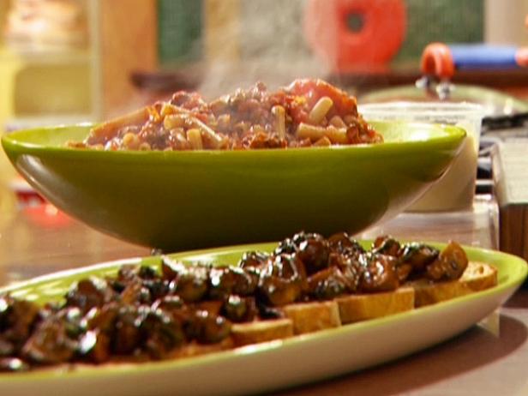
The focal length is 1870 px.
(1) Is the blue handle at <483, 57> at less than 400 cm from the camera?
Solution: Yes.
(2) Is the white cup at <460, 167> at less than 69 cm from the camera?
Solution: No.
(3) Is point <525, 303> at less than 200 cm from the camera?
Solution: Yes.
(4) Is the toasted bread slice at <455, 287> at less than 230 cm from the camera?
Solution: Yes.
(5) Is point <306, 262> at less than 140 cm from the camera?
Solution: Yes.
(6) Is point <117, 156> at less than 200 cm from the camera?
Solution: Yes.
